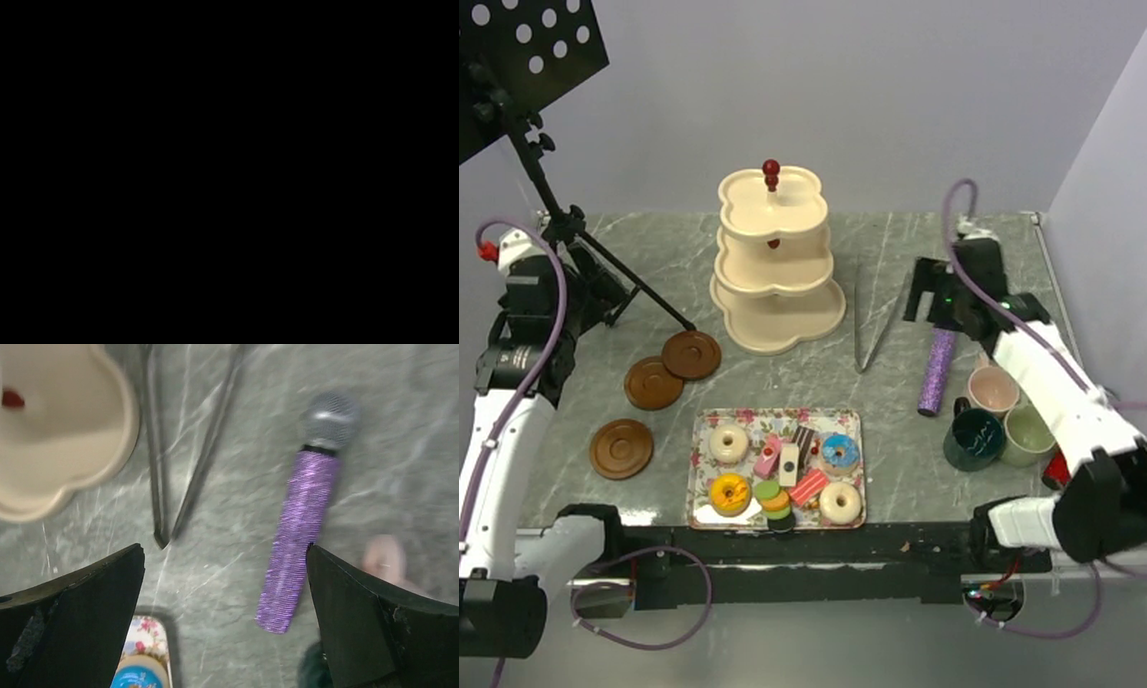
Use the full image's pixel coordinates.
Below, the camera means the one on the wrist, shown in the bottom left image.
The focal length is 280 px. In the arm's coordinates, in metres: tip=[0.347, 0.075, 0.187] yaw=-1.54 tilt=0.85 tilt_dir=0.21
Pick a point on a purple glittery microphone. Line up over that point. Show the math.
Purple glittery microphone: at (301, 530)
Where the gripper would land: (262, 525)
Gap right in the picture ≈ 0.042 m
Gap up in the picture ≈ -0.001 m
Picture right, in the arm's axes = (cos(yaw), sin(yaw)) = (cos(-1.54), sin(-1.54)) = (0.031, -1.000)
Picture up, in the arm's axes = (-sin(yaw), cos(yaw)) = (1.000, 0.031)
Move = gap right · picture right + gap up · picture up = 0.042 · (0.031, -1.000) + (-0.001) · (1.000, 0.031) = (0.000, -0.042) m
New position = tip + move = (0.347, 0.075) + (0.000, -0.042) = (0.347, 0.033) m
Distance to move = √(0.000² + (-0.042)²) = 0.042 m
Lined up already (within 0.02 m)? 0.042 ≥ 0.02, so no
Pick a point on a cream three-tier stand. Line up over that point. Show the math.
Cream three-tier stand: at (58, 438)
Where the gripper would land: (262, 525)
Gap right in the picture ≈ -0.245 m
Gap up in the picture ≈ 0.103 m
Picture right, in the arm's axes = (cos(yaw), sin(yaw)) = (cos(-1.54), sin(-1.54)) = (0.031, -1.000)
Picture up, in the arm's axes = (-sin(yaw), cos(yaw)) = (1.000, 0.031)
Move = gap right · picture right + gap up · picture up = -0.245 · (0.031, -1.000) + 0.103 · (1.000, 0.031) = (0.095, 0.248) m
New position = tip + move = (0.347, 0.075) + (0.095, 0.248) = (0.442, 0.323) m
Distance to move = √(0.095² + 0.248²) = 0.266 m
Lined up already (within 0.02 m)? 0.266 ≥ 0.02, so no
